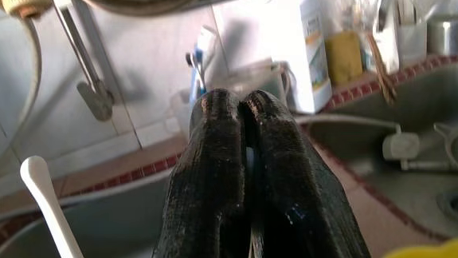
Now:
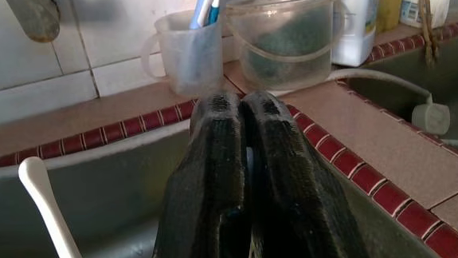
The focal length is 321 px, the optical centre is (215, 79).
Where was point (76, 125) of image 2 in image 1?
[126, 166]
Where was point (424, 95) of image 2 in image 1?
[390, 127]
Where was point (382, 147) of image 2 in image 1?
hidden
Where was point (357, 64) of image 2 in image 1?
[313, 112]
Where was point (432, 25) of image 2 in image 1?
[387, 72]
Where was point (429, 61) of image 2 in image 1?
[388, 100]
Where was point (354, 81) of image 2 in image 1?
[315, 126]
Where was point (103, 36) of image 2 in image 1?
[140, 109]
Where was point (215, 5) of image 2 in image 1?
[201, 86]
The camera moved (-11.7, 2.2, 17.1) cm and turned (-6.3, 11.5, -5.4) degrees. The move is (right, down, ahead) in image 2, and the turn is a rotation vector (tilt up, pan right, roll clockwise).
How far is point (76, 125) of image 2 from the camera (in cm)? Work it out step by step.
Match in image 1: (126, 166)
Lens distortion: small
With the camera's turn undone = (126, 166) rotated by (6.3, -11.5, 5.4) degrees = (48, 122)
Shift in x = 48 - 76 = -28 px
Pixels from centre = 48 - 215 = -167 px
Depth = (focal length × move right - pixels from centre × move ahead) / shift = (321 × (-11.7) - (-167) × 17.1) / (-28) = (-3755.7 - (-2855.7)) / (-28) = -900 / (-28) = 32.1 cm
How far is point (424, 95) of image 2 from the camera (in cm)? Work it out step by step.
Match in image 1: (390, 127)
Lens distortion: small
With the camera's turn undone = (390, 127) rotated by (6.3, -11.5, 5.4) degrees = (309, 101)
Shift in x = 309 - 424 = -115 px
Pixels from centre = 309 - 215 = 94 px
Depth = (focal length × move right - pixels from centre × move ahead) / shift = (321 × (-11.7) - 94 × 17.1) / (-115) = (-3755.7 - 1607.4) / (-115) = -5363.1 / (-115) = 46.6 cm
